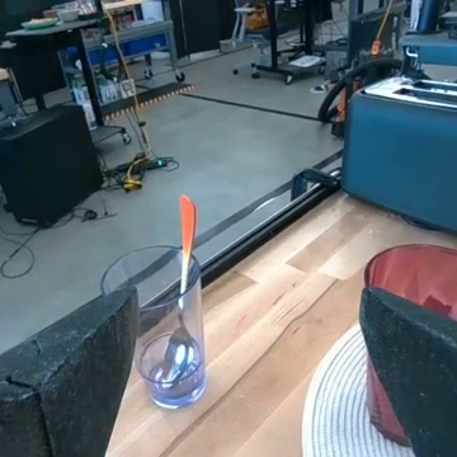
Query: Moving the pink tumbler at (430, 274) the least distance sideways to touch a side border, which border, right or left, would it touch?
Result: right
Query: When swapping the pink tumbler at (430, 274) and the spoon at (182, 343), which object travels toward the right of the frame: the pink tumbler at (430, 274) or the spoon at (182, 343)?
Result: the spoon
